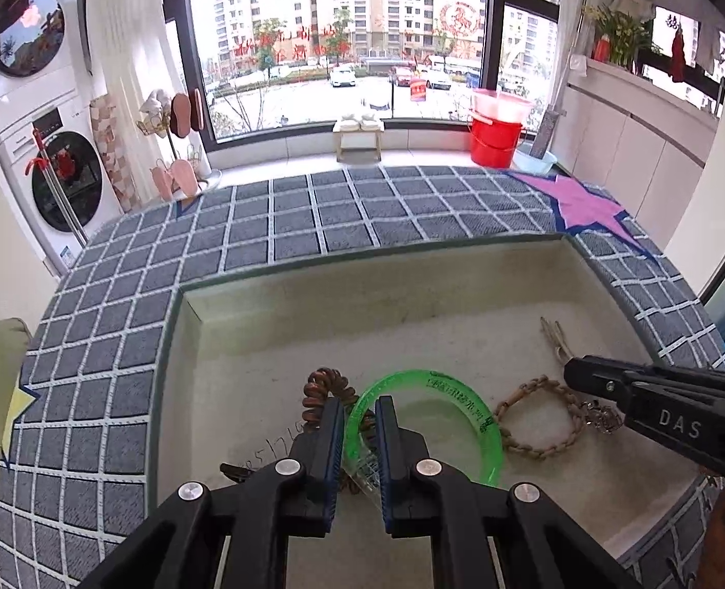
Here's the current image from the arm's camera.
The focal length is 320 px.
Prompt: Of the small dark clip seen at <234, 470> and the small stool seen at <360, 134>, which lies nearer to the camera?
Response: small dark clip

Prompt: Could you work out the distance between the spot at pixel <540, 142> and the small dark clip seen at <234, 470>? (in m) No need to be exact. Just the number.
Response: 2.15

Prompt: Please tell me whether the shallow beige tray seen at <408, 282> or the red bucket seen at <496, 138> is farther from the camera.
Response: red bucket

Prompt: Where along the depth axis is the spot at pixel <540, 142>, counting from the camera? (in m) No need to be exact. Just the number.
Response: 1.59

Prompt: Depth estimate for the spot at pixel <589, 416>, please. (in m) No need to be exact. Just the number.
Response: 0.14

Prompt: distance from camera to the spot at pixel <180, 331>? (in m) No need to be exact. Just the number.
Response: 0.17

